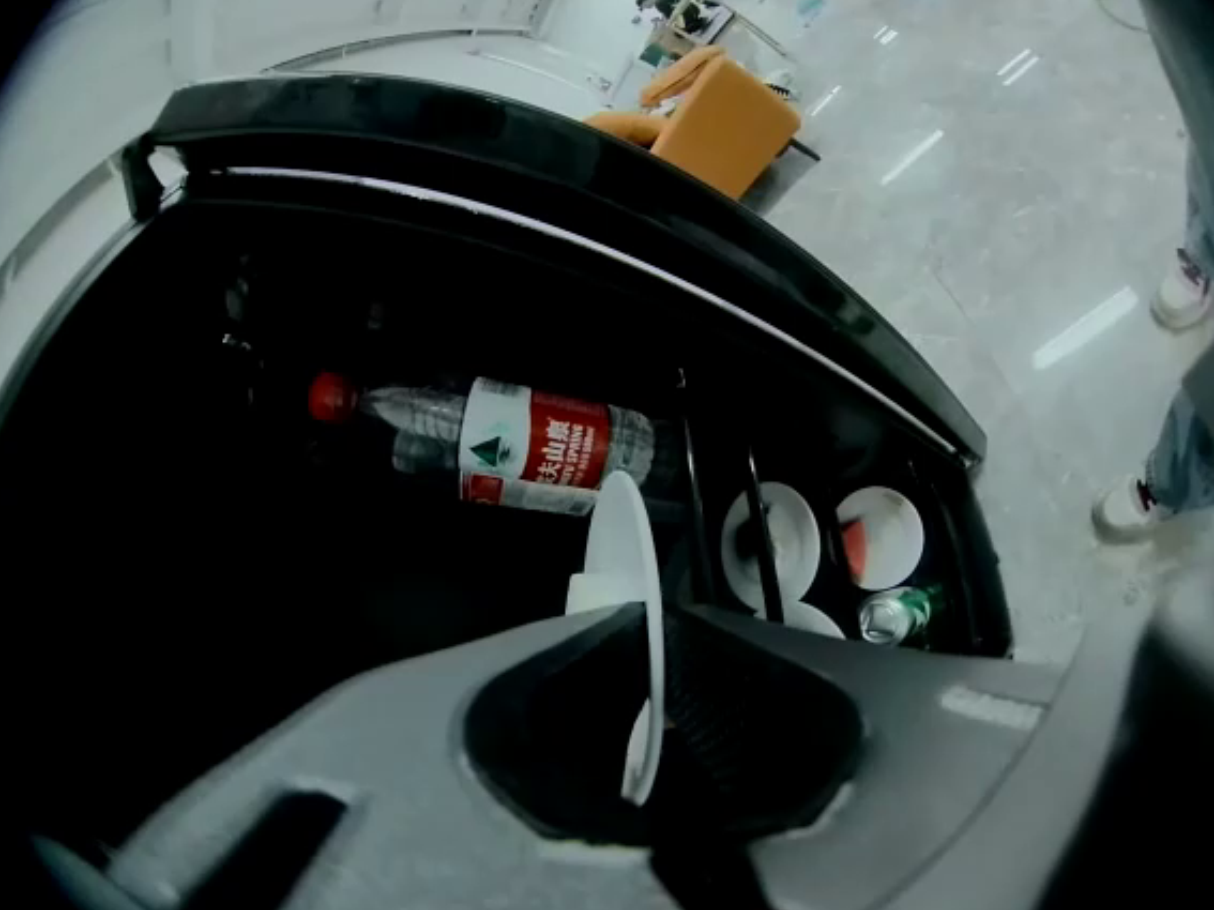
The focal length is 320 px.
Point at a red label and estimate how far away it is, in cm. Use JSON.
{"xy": [570, 433], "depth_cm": 19.8}
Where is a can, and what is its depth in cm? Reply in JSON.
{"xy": [893, 615], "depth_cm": 28.0}
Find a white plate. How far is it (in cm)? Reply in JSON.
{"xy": [793, 527], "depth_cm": 34.9}
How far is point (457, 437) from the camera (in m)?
0.17
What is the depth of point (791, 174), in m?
0.99
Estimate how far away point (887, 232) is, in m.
0.66
